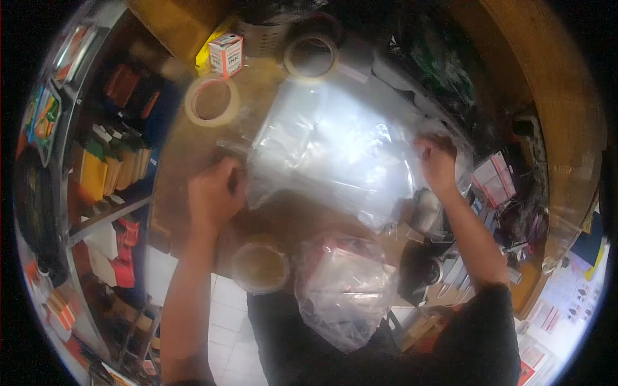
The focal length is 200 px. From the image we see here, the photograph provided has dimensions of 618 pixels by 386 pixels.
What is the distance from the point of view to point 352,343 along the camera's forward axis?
0.872 ft

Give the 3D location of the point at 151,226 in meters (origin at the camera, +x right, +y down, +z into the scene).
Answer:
(-0.341, 0.067, 0.301)

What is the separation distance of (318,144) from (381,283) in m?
0.323

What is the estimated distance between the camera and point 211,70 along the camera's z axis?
251 millimetres

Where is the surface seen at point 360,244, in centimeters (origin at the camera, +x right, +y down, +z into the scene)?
(8.8, 9.7, 36.6)

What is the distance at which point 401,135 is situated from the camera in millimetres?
387

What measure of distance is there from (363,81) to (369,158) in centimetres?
16.2

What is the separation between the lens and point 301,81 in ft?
1.038

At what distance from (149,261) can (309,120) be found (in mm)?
1497

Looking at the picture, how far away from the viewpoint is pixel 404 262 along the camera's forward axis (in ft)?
1.650

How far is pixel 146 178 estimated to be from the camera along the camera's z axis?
291 mm

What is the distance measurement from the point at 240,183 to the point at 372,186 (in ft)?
0.848

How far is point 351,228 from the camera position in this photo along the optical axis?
0.414m

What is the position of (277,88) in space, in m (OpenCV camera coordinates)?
(-0.067, -0.189, 0.311)

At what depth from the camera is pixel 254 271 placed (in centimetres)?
27.4

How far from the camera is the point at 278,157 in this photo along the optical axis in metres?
0.334
